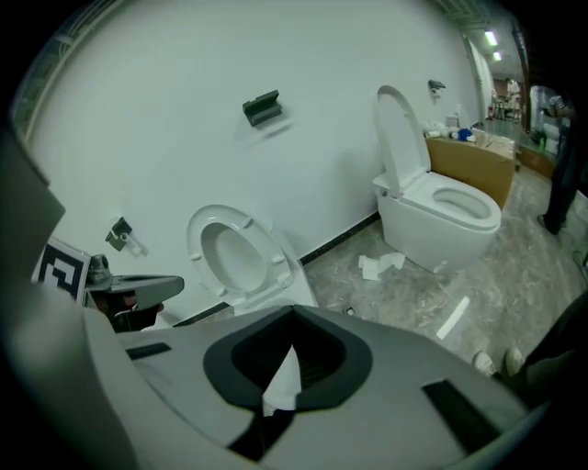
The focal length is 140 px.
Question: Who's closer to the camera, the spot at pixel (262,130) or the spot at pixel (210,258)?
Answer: spot at pixel (210,258)

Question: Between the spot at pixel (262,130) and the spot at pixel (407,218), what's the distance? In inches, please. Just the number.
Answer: 34.3

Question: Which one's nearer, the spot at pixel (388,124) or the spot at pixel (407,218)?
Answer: spot at pixel (388,124)

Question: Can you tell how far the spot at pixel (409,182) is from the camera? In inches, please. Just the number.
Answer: 22.6

